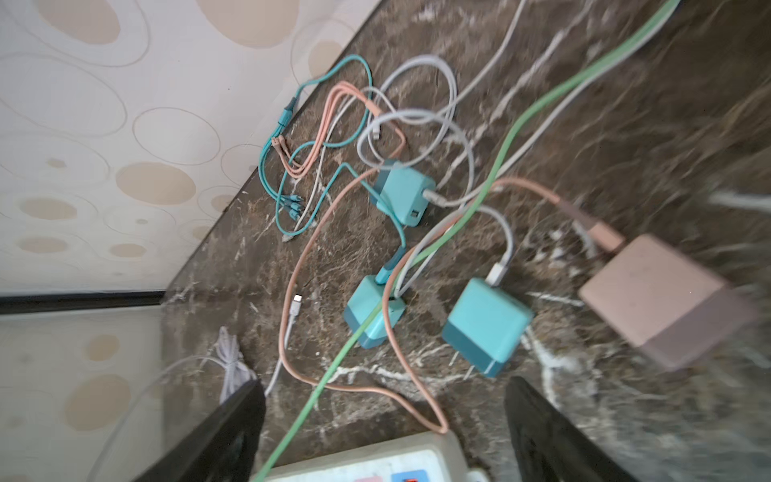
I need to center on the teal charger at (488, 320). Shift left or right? Right, as far as I can tell.
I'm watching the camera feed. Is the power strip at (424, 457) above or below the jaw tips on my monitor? The power strip at (424, 457) appears below the jaw tips in the picture.
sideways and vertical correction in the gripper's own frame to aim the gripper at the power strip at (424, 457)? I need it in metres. Aligning the claw with the power strip at (424, 457) in gripper coordinates takes 0.027 m right and 0.116 m down.
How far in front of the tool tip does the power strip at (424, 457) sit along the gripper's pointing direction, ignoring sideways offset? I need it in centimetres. Approximately 3.7 cm.
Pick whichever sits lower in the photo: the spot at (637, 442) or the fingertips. In the photo, the spot at (637, 442) appears lower than the fingertips.
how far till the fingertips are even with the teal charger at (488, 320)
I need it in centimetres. 6.6 cm ahead.
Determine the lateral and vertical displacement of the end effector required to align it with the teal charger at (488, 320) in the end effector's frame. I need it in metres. It's 0.066 m right and 0.031 m down in the gripper's frame.
